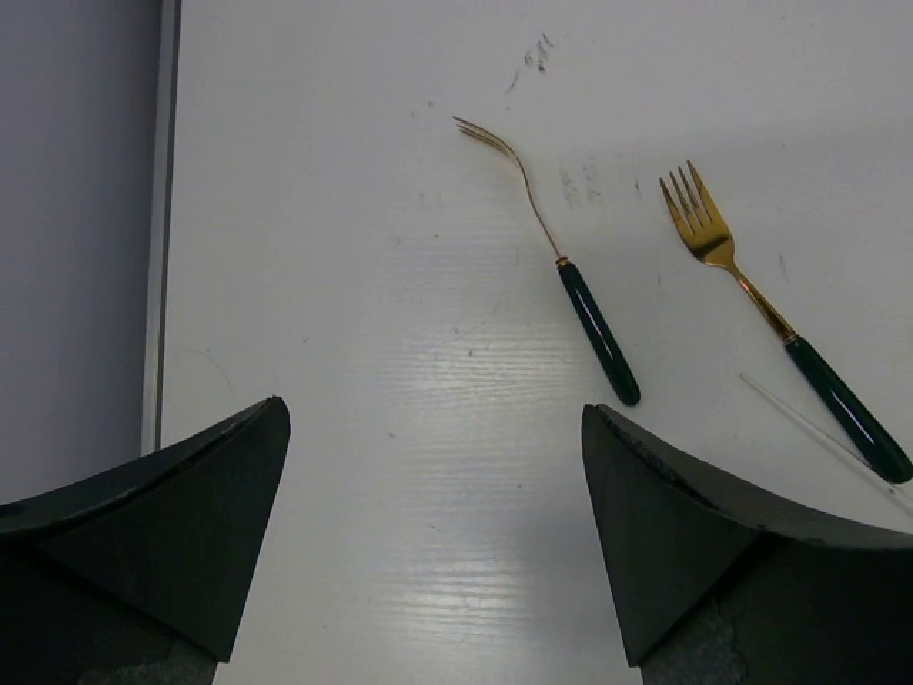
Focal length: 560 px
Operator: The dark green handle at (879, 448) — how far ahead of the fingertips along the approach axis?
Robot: 5.5 cm
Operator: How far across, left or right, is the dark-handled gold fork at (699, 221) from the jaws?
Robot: 13.7 cm to the right
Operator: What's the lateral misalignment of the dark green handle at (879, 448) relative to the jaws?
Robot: 21.4 cm to the right
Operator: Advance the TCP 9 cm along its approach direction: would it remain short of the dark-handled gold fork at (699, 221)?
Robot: yep
